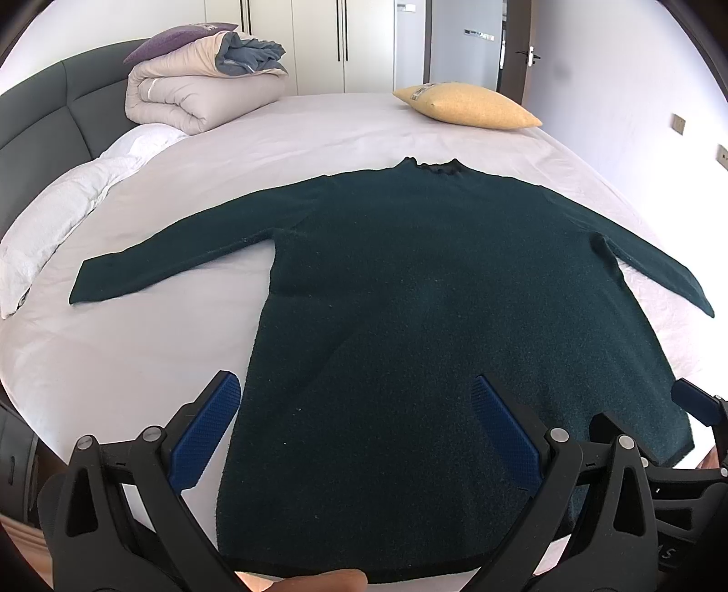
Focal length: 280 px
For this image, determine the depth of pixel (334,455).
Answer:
Around 0.189 m
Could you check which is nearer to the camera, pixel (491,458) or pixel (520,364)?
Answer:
Pixel (491,458)
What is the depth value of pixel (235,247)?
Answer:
Around 0.352 m
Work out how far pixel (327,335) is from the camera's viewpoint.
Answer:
Around 0.263 m
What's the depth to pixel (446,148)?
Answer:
Around 0.636 m
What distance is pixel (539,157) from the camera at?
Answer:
Around 0.641 m
